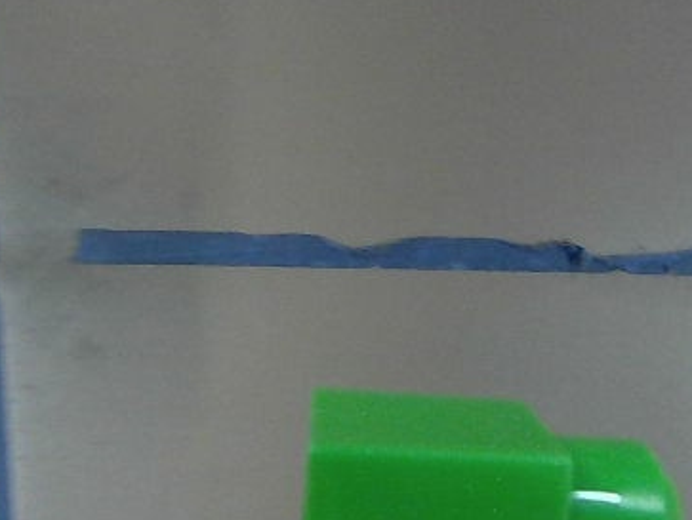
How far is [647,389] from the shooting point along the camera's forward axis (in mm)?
272

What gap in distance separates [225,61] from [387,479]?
0.167 metres

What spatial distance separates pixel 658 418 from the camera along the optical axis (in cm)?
27.3

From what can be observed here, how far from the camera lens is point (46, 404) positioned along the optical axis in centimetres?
27.5

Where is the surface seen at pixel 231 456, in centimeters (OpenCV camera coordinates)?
(-3.6, 6.1, 27.6)

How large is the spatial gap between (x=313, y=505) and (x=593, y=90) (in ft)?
0.582

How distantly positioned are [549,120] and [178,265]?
0.119 m

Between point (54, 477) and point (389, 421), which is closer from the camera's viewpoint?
point (389, 421)

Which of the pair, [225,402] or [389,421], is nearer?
[389,421]

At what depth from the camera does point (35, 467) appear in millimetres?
277

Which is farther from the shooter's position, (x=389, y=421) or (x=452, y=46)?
(x=452, y=46)

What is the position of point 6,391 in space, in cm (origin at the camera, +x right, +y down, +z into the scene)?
(-10.3, 4.0, 27.4)

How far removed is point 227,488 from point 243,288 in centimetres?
6.4

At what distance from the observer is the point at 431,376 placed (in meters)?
0.273

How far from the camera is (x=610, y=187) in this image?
0.872 feet

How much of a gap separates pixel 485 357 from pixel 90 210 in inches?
4.97

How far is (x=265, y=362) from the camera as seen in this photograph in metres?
0.273

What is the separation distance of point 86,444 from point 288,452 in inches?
2.43

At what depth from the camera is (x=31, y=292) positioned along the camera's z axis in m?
0.271

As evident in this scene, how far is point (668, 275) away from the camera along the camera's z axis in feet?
0.881

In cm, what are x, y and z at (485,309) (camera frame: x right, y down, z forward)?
(4.3, 1.5, 27.0)
